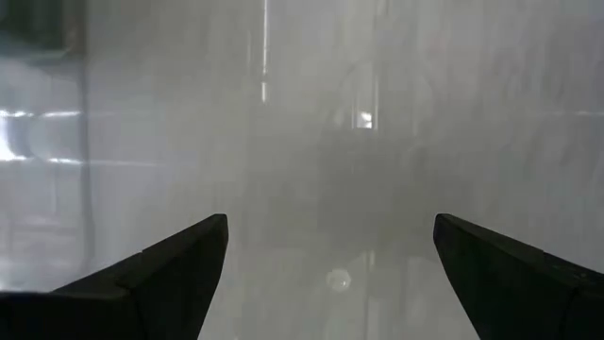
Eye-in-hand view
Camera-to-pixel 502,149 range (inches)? Roughly 5.3 inches
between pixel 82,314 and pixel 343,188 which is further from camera Pixel 343,188
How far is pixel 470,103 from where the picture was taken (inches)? Roughly 5.3 inches
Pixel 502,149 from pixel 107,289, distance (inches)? Roughly 5.9 inches
